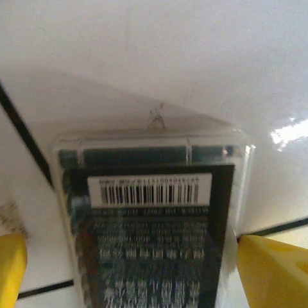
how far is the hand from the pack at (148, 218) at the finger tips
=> 23 millimeters.
